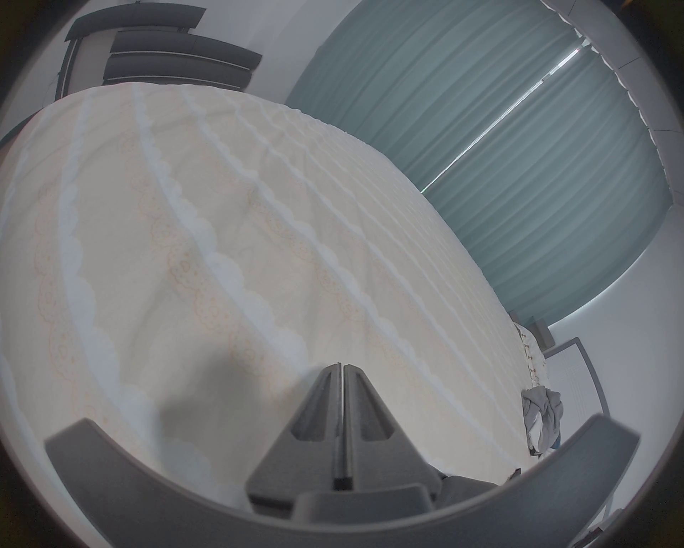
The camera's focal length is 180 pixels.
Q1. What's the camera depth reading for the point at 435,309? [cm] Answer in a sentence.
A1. The distance between the lens and the point at 435,309 is 24.1 centimetres.

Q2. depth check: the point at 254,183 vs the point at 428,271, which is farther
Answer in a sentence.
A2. Seen from the camera, of the point at 254,183 and the point at 428,271 the further one is the point at 428,271.

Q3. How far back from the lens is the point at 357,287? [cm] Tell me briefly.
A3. The camera depth at the point at 357,287 is 16.3 centimetres.

